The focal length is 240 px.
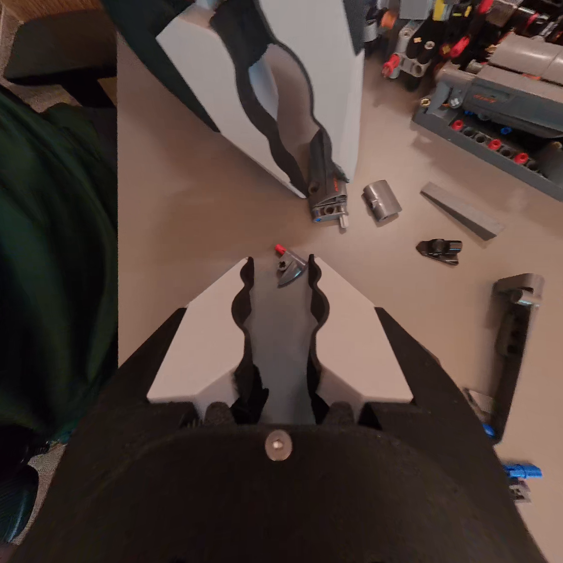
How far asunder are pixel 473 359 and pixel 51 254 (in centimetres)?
27.9

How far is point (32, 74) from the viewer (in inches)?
12.59

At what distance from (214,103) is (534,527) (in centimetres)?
25.8

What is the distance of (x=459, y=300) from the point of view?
0.14m

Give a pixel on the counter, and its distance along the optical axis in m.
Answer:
[188, 219], 0.177 m

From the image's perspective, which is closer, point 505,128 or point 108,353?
point 505,128

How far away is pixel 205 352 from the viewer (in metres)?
0.07

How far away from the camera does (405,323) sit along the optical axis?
0.14 metres

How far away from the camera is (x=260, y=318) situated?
156mm

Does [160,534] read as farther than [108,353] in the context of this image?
No

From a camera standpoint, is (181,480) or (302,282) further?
(302,282)

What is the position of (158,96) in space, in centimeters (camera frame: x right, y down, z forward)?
(-10.4, -15.7, 20.0)

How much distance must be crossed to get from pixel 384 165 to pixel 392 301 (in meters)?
0.09

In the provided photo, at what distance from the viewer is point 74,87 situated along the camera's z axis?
364mm

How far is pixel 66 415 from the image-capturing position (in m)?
0.19

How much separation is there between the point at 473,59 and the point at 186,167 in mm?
194

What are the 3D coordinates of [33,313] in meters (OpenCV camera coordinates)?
(-0.166, 0.022, 0.158)

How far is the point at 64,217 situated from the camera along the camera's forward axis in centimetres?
17.7
